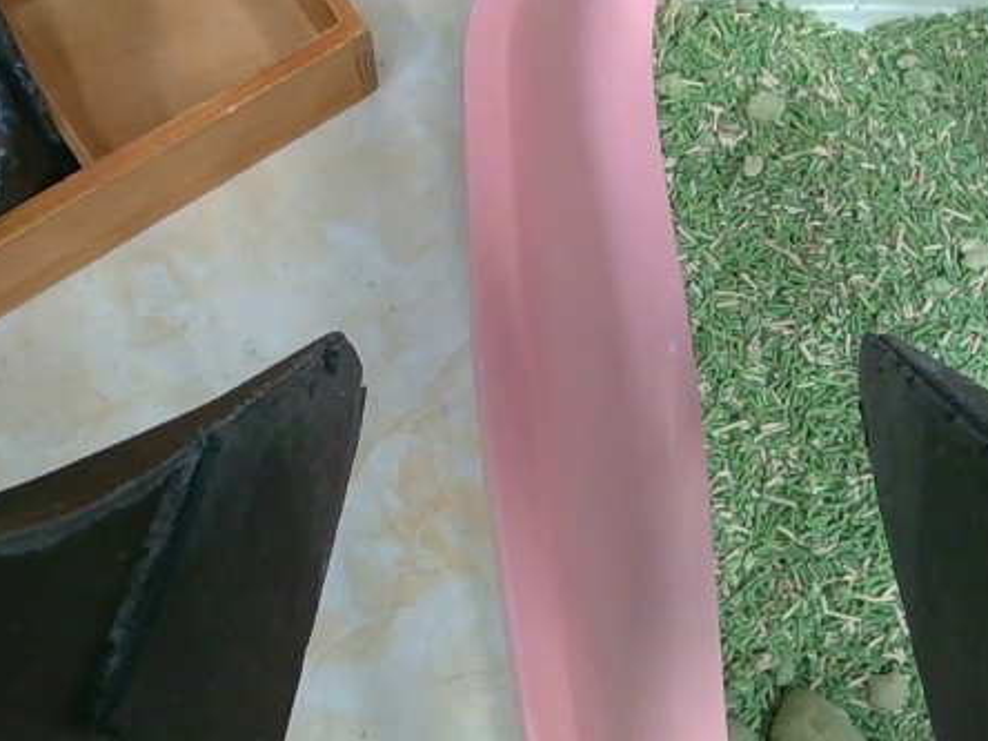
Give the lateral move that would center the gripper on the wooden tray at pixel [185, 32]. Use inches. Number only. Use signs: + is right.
-5.8
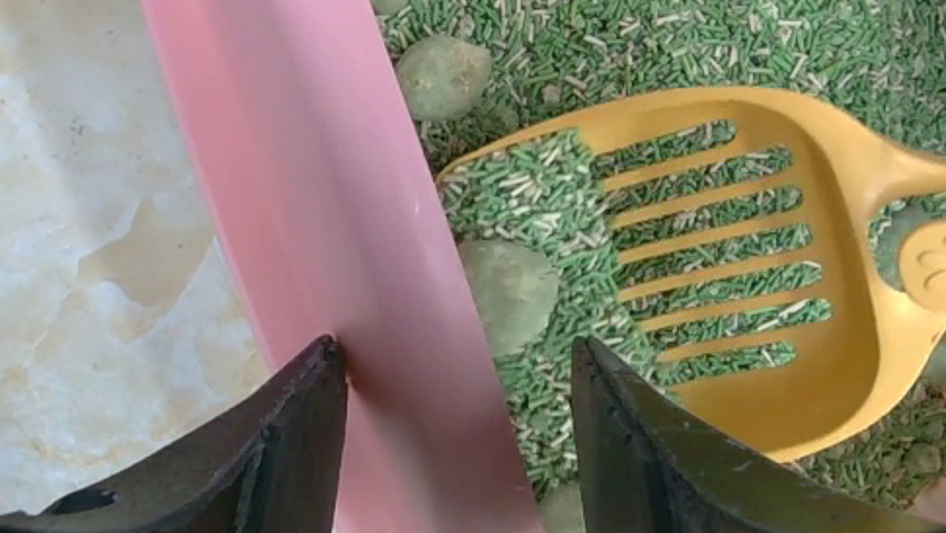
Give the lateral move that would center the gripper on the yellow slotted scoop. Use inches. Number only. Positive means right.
3.8
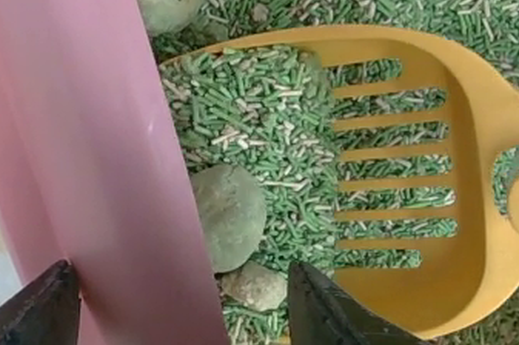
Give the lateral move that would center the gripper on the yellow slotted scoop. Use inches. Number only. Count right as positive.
3.4
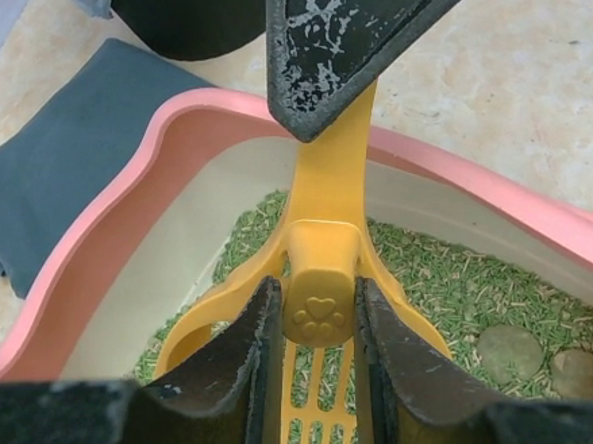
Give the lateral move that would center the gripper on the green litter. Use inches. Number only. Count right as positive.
3.7
